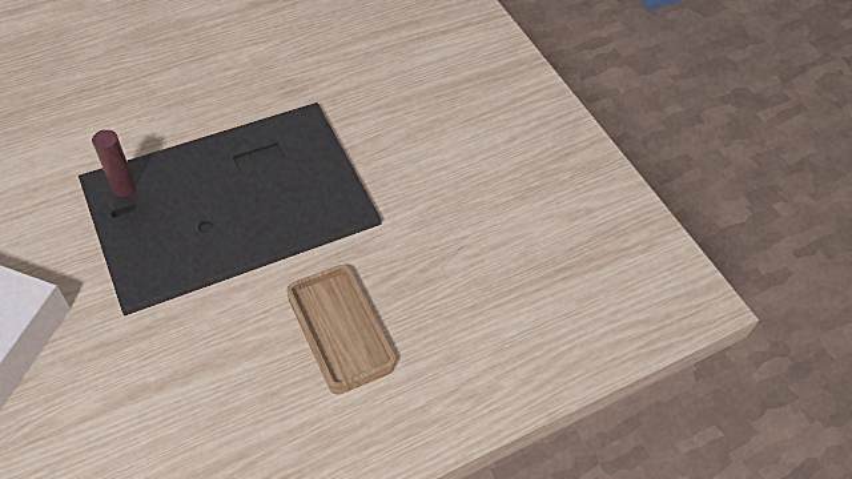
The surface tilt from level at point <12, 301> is 0 deg.
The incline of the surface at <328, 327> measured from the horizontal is 0 deg.
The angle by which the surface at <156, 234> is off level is 0 deg.
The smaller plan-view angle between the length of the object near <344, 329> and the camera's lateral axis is 64 deg.
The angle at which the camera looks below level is 55 deg.
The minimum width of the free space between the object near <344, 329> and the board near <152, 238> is 1 inch.
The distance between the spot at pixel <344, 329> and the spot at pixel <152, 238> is 6 inches.
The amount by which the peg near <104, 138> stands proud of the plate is 2 inches.
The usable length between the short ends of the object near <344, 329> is 3 inches.
